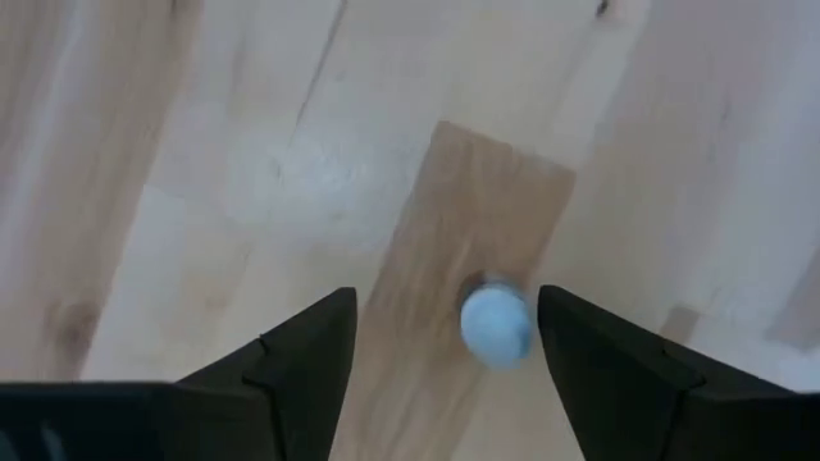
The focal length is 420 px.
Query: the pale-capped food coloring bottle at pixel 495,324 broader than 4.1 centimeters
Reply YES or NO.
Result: NO
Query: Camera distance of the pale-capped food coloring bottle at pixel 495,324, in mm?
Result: 108
